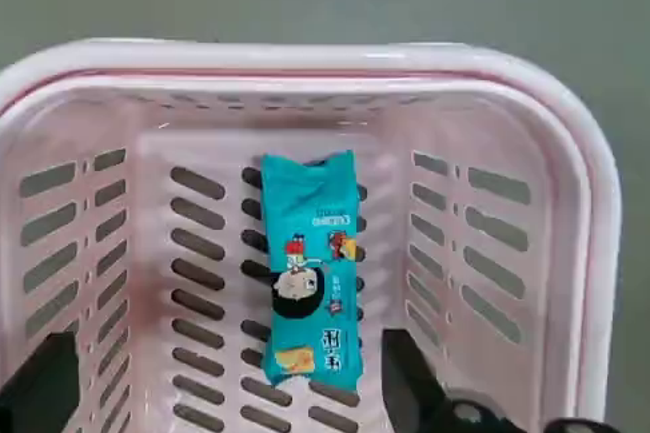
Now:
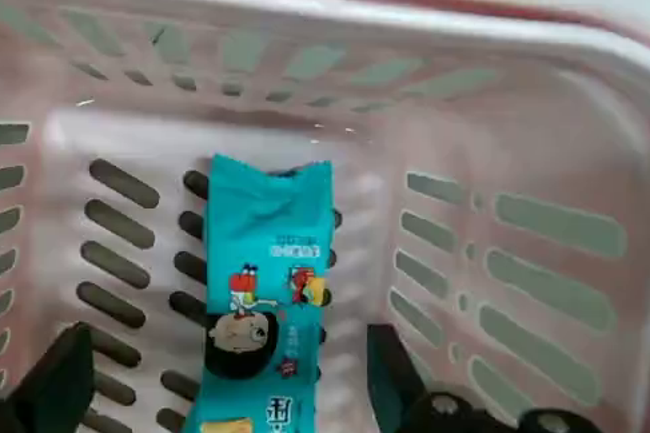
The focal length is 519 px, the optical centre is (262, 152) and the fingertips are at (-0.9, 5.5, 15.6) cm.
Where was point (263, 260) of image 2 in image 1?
[308, 229]
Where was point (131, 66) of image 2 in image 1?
[199, 104]
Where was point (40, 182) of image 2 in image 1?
[137, 188]
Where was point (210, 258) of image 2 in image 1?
[268, 232]
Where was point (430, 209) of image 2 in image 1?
[429, 179]
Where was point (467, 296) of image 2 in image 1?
[456, 241]
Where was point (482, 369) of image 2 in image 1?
[467, 290]
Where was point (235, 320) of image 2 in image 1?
[292, 275]
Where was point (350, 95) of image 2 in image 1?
[359, 104]
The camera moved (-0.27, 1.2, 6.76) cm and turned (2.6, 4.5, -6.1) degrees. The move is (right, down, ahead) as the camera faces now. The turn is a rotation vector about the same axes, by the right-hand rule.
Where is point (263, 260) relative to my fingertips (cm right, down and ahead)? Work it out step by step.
Same point in image 1: (308, 229)
Lens distortion: small
Without the rotation = (308, 229) rotated by (-2.6, -4.5, 6.1) degrees = (258, 255)
Disparity in x = 258 − 263 = -5 px, too small to triangulate
Depth by eye ≈ 19.8 cm
Right of the camera = (x − centre x) × depth / focal length = (263 − 262) × 19.8 / 519 = 0.0 cm
Down from the camera = (y − centre y) × depth / focal length = (260 − 152) × 19.8 / 519 = 4.1 cm
Offset = (right, down, depth) − fingertips = (0.0, 4.1, 19.8) − (-0.9, 5.5, 15.6) = (0.9, -1.4, 4.2) cm
Between the fingers? no
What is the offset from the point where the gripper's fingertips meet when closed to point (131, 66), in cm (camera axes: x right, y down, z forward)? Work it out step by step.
Same point in image 1: (199, 104)
Lens distortion: small
Without the rotation = (199, 104) rotated by (-2.6, -4.5, 6.1) degrees = (162, 119)
Disparity in y = 119 − 66 = 53 px
Pixels from centre = 119 − 152 = -33 px
Depth = (focal length × move down − pixels from centre × move ahead) / disparity = (519 × 1.2 − (-33) × 6.76) / 53 = (622.8 − (-223.08)) / 53 = 845.88 / 53 = 16.0 cm
Right of the camera = (x − centre x) × depth / focal length = (131 − 262) × 16.0 / 519 = -4.0 cm
Down from the camera = (y − centre y) × depth / focal length = (66 − 152) × 16.0 / 519 = -2.7 cm
Offset = (right, down, depth) − fingertips = (-4.0, -2.7, 16.0) − (-0.9, 5.5, 15.6) = (-3.1, -8.2, 0.4) cm
Between the fingers? no
